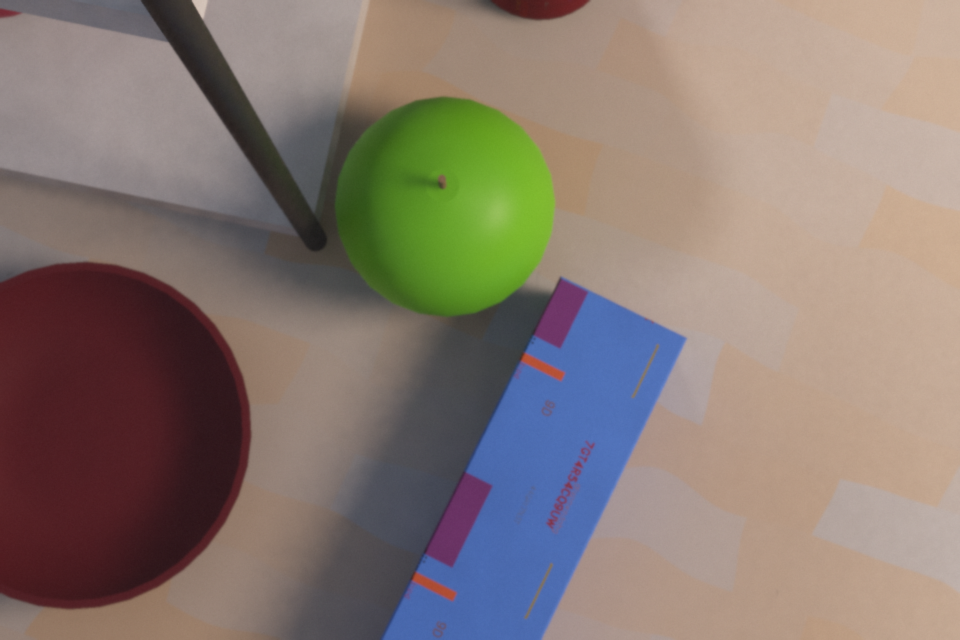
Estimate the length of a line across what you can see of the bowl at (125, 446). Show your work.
True size ≈ 11.3 cm
Opposite edges: (125, 600), (126, 268)
Size in the image = √((126 - 125)² + (600 - 268)²) = 332 px
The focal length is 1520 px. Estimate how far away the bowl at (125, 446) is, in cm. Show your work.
Depth = focal length · true size / size in the image = 1520 · 11.3 / 332 = 51.7 cm
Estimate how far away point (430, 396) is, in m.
0.543
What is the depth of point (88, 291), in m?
0.531
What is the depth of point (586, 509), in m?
0.499
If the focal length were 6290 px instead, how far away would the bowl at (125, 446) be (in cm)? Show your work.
Depth = focal length · true size / size in the image = 6290 · 11.3 / 332 = 214.1 cm
